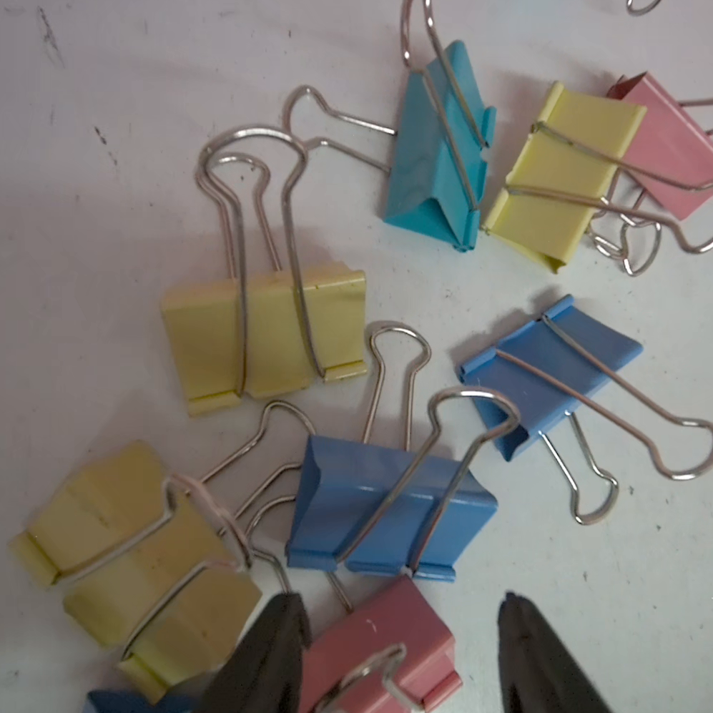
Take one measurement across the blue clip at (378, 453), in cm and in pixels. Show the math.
Physical size ≈ 4.6 cm
Endpoints: (310, 437), (470, 475)
Size in pixels = sqrt((470 - 310)^2 + (475 - 437)^2) = 164 px
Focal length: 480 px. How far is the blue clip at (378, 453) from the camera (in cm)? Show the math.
Distance = focal length * physical size / size in pixels = 480 * 4.6 / 164 = 13.5 cm
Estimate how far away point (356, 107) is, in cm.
16.1
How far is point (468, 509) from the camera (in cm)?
13.1
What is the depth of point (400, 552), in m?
0.14
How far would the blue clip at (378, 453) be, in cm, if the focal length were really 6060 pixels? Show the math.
Distance = focal length * physical size / size in pixels = 6060 * 4.6 / 164 = 170.0 cm
